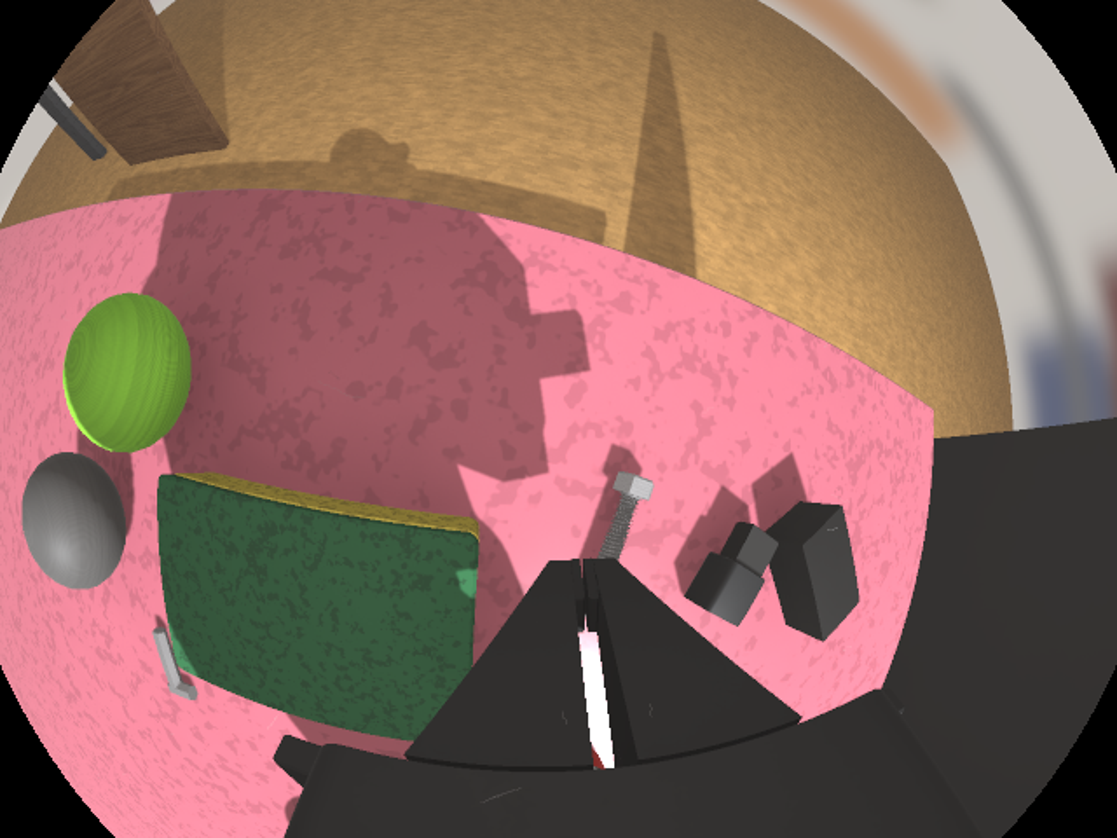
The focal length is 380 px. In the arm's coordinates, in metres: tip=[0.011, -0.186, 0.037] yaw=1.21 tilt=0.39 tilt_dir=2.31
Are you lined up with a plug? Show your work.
Plug: pixel (733, 573)
Going straight down, the gripper lands at: (555, 546)
Offset right in the picture ≈ 0.061 m
Offset up in the picture ≈ -0.013 m
Picture right, in the arm's axes = (cos(yaw), sin(yaw)) = (cos(1.21), sin(1.21)) = (0.353, 0.936)
Picture up, in the arm's axes = (-sin(yaw), cos(yaw)) = (-0.936, 0.353)
Move = offset right × picture right + offset up × picture up = 0.061 × (0.353, 0.936) + (-0.013) × (-0.936, 0.353) = (0.034, 0.053) m
Target = tip + move = (0.011, -0.186) + (0.034, 0.053) = (0.045, -0.133) m
Length of the move = √(0.034² + 0.053²) = 0.063 m
Lined up (within 0.02 m)? 0.063 ≥ 0.02, so no
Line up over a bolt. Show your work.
Bolt: pixel (623, 514)
Going straight down, the gripper lands at: (555, 546)
Offset right in the picture ≈ 0.021 m
Offset up in the picture ≈ 0.011 m
Picture right, in the arm's axes = (cos(yaw), sin(yaw)) = (cos(1.21), sin(1.21)) = (0.353, 0.936)
Picture up, in the arm's axes = (-sin(yaw), cos(yaw)) = (-0.936, 0.353)
Move = offset right × picture right + offset up × picture up = 0.021 × (0.353, 0.936) + 0.011 × (-0.936, 0.353) = (-0.003, 0.024) m
Target = tip + move = (0.011, -0.186) + (-0.003, 0.024) = (0.008, -0.162) m
Length of the move = √((-0.003)² + 0.024²) = 0.024 m
Lined up already (within 0.02 m)? 0.024 ≥ 0.02, so no
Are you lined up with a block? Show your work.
Block: pixel (814, 568)
Going straight down, the gripper lands at: (555, 546)
Offset right in the picture ≈ 0.098 m
Offset up in the picture ≈ -0.019 m
Picture right, in the arm's axes = (cos(yaw), sin(yaw)) = (cos(1.21), sin(1.21)) = (0.353, 0.936)
Picture up, in the arm's axes = (-sin(yaw), cos(yaw)) = (-0.936, 0.353)
Move = offset right × picture right + offset up × picture up = 0.098 × (0.353, 0.936) + (-0.019) × (-0.936, 0.353) = (0.052, 0.085) m
Target = tip + move = (0.011, -0.186) + (0.052, 0.085) = (0.063, -0.101) m
Length of the move = √(0.052² + 0.085²) = 0.100 m
Lined up (within 0.02 m)? 0.100 ≥ 0.02, so no
